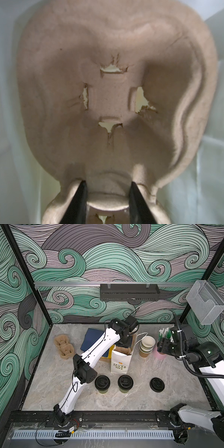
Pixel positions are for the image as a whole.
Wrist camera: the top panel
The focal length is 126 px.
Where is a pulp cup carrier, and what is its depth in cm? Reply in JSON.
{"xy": [113, 97], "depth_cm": 9.9}
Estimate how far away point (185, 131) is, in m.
0.073
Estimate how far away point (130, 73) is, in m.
0.093
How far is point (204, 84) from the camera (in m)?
0.064
